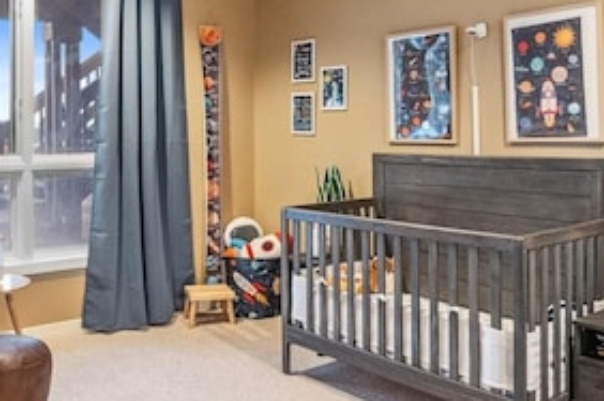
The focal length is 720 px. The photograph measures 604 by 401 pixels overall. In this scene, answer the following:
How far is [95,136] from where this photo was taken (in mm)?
4239

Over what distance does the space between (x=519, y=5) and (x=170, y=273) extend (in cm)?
249

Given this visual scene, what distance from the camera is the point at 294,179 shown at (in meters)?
4.67

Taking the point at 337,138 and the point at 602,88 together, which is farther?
the point at 337,138

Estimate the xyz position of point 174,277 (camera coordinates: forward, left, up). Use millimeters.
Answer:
(4434, 788, -464)

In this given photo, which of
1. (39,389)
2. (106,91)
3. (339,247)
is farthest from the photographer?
(106,91)

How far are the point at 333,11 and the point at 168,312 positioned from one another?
205cm

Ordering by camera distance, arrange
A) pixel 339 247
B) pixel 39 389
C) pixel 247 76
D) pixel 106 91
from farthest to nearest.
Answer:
pixel 247 76 → pixel 106 91 → pixel 339 247 → pixel 39 389

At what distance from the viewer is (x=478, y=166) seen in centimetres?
343

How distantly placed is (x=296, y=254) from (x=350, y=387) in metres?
0.65

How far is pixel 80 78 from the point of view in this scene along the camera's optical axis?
420cm

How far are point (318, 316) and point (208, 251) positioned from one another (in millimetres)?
1433

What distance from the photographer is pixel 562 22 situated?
3188 millimetres

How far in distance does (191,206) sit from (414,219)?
1.51 metres

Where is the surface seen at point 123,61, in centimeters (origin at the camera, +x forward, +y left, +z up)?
(407, 104, 81)

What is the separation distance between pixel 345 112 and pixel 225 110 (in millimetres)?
916

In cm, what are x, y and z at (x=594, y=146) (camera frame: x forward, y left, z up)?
(317, -124, 24)

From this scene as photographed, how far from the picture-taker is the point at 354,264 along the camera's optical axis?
132 inches

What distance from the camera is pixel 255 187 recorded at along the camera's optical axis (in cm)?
498

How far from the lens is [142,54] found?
4.13 metres

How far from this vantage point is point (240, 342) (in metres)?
4.04

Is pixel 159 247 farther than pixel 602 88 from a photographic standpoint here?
Yes

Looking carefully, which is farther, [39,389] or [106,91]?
[106,91]
